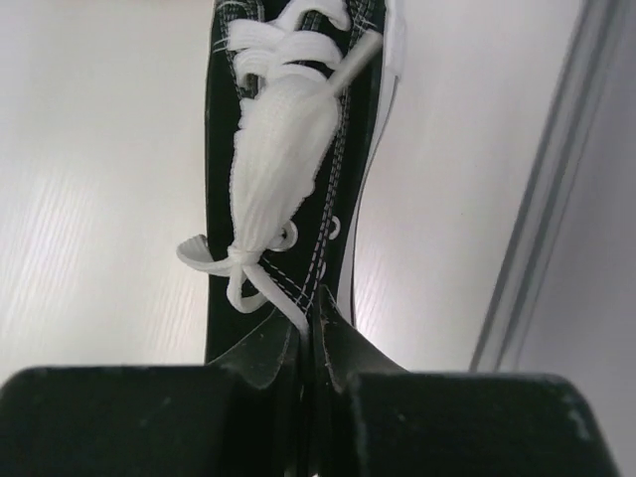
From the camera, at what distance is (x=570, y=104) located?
33.1cm

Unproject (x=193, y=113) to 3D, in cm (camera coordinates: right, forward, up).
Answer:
(-10.1, 31.4, 10.4)

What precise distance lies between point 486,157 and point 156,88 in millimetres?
278

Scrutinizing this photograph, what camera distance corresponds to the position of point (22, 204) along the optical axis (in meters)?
0.31

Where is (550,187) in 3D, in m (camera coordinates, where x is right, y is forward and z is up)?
(0.200, 0.332, 0.047)

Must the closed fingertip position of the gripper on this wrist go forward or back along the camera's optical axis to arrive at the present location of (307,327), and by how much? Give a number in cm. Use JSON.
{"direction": "back", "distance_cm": 4.8}

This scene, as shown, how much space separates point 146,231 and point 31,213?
9.3 centimetres

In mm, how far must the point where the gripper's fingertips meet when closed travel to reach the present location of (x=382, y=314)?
192

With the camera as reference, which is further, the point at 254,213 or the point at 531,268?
the point at 531,268

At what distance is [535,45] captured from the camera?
326 millimetres

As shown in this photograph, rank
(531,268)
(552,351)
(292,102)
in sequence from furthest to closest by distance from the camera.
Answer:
(531,268), (552,351), (292,102)

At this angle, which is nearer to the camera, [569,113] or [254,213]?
[254,213]

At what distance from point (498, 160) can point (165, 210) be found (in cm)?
28.0

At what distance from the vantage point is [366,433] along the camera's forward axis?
0.102ft

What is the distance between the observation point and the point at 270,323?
0.333 ft

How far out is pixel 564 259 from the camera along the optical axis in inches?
12.83

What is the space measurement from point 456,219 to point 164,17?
0.29m

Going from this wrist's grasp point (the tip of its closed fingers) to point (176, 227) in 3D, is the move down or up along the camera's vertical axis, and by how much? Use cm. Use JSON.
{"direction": "up", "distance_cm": 3.2}

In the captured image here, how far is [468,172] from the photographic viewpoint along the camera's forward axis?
327 millimetres

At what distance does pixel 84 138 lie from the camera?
311 mm

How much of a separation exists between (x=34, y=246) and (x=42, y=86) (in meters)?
0.13

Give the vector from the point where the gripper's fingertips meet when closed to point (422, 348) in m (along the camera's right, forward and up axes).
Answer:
(0.093, 0.181, -0.070)

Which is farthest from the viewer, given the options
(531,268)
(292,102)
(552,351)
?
(531,268)

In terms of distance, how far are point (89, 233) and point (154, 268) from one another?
0.06m

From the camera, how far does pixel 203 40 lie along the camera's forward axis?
312mm

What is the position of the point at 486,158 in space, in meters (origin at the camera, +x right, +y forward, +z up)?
(0.142, 0.327, 0.070)
